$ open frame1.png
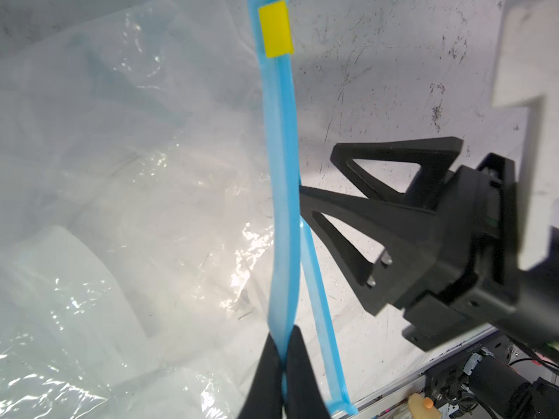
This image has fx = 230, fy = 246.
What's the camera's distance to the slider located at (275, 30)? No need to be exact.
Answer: 7 cm
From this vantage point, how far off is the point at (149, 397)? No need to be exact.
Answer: 21 cm
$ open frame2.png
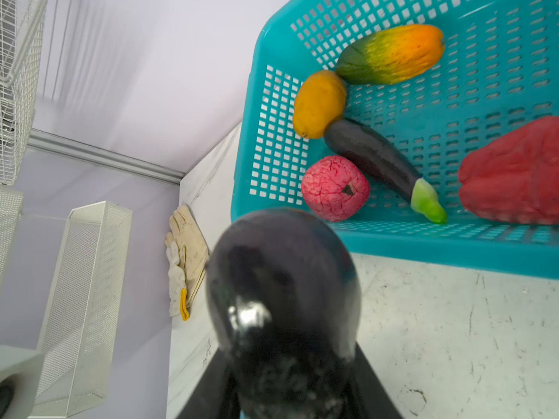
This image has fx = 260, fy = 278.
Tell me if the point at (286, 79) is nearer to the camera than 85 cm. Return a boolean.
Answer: true
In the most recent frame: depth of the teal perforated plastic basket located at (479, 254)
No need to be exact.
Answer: 13 cm
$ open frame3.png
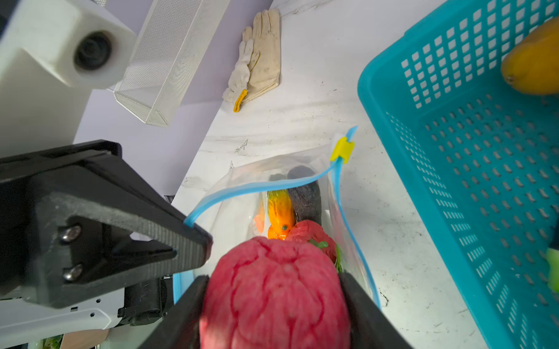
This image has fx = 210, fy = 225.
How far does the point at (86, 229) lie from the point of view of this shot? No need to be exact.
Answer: 10 cm
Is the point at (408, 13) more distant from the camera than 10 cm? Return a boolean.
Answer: true
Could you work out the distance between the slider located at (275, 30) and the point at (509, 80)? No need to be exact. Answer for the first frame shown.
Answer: 8 cm
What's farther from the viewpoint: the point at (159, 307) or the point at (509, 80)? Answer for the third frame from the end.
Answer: the point at (159, 307)
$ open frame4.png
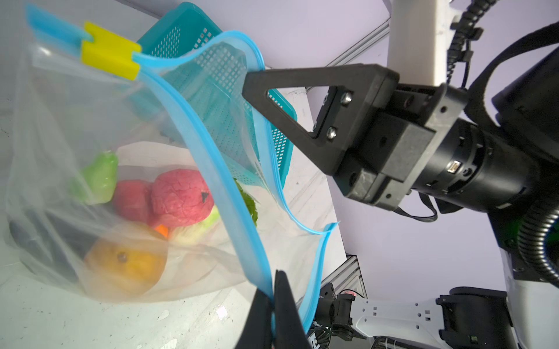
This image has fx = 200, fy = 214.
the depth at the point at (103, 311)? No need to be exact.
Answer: 29 cm
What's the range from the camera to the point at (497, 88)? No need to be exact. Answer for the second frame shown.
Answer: 21 cm
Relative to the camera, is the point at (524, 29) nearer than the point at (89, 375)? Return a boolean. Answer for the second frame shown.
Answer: true
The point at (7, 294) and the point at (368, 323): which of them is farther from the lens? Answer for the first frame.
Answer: the point at (368, 323)
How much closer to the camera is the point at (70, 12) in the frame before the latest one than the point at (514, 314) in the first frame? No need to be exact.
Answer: 3 cm
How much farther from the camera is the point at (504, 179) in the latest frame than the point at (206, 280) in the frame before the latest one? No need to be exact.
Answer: 4 cm
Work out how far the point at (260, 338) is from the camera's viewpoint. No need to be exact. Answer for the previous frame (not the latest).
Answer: 7 cm
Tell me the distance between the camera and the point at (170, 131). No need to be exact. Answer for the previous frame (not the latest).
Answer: 60 cm
